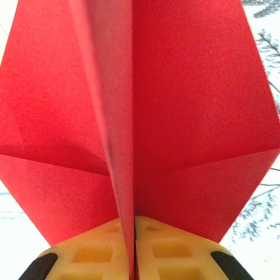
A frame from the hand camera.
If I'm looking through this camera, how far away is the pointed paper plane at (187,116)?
3.3 inches
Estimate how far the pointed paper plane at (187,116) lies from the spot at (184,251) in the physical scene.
1.8 inches
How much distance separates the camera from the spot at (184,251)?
2.7 inches
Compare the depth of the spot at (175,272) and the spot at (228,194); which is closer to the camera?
The spot at (175,272)
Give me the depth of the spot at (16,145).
3.3 inches
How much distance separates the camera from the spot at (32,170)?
3.4 inches
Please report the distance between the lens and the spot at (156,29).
3.1 inches
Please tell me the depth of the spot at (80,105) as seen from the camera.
3.2 inches
